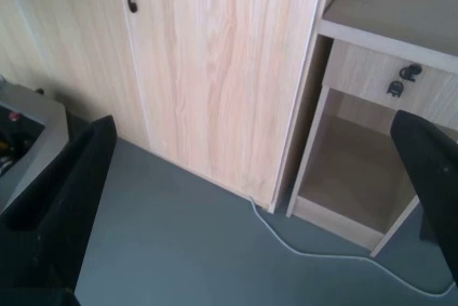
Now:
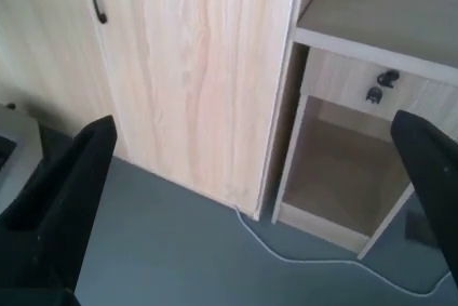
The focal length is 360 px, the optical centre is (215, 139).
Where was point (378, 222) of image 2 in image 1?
[393, 219]
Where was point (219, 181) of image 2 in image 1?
[237, 171]
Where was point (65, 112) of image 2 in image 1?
[90, 99]
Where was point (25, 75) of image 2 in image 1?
[54, 62]
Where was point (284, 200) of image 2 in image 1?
[300, 194]
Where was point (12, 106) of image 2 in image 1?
[41, 91]
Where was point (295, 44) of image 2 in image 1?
[319, 37]
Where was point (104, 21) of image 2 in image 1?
[134, 10]
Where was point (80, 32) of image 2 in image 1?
[110, 21]
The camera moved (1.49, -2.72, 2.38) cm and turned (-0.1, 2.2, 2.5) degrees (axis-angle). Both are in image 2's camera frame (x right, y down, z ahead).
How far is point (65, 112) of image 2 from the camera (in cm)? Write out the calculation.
Same point in image 1: (90, 99)
Lens distortion: small
With the camera's turn undone = (90, 99) rotated by (0.1, -2.2, -2.5) degrees = (73, 104)
Shift in x = 73 - 65 = 8 px, too small to triangulate
Estimated depth ≈ 110.9 cm
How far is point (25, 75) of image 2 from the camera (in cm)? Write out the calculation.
Same point in image 1: (54, 62)
Lens distortion: small
With the camera's turn undone = (54, 62) rotated by (0.1, -2.2, -2.5) degrees = (34, 67)
Shift in x = 34 - 25 = 9 px, too small to triangulate
Estimated depth ≈ 106.2 cm
